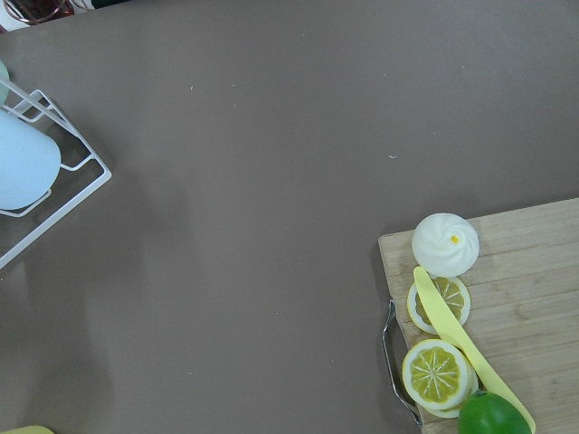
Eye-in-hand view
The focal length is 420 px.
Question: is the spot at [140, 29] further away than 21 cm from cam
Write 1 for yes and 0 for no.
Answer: 1

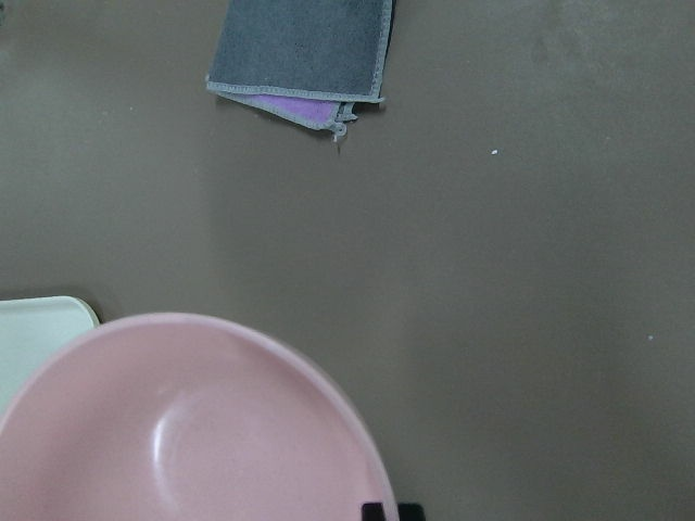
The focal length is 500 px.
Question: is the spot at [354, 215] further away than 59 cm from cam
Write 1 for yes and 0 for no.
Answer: 0

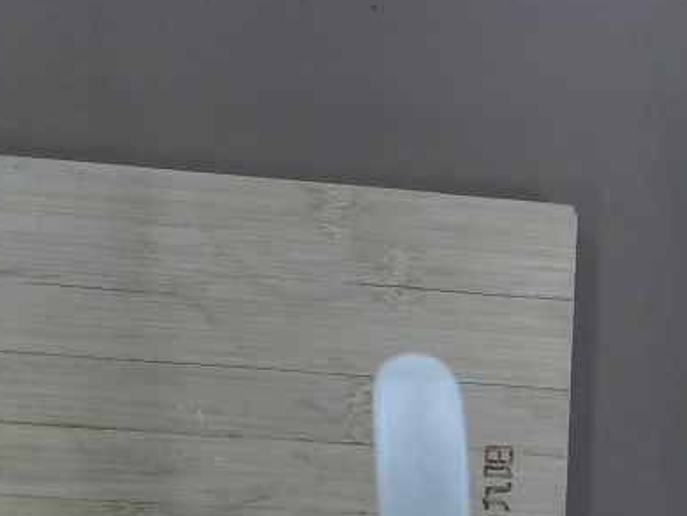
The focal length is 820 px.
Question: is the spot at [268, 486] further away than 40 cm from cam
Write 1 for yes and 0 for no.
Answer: 0

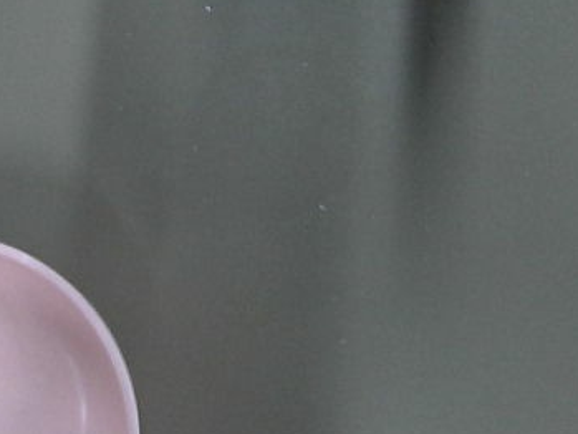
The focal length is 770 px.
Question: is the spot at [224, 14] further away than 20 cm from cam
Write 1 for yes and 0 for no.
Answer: 1

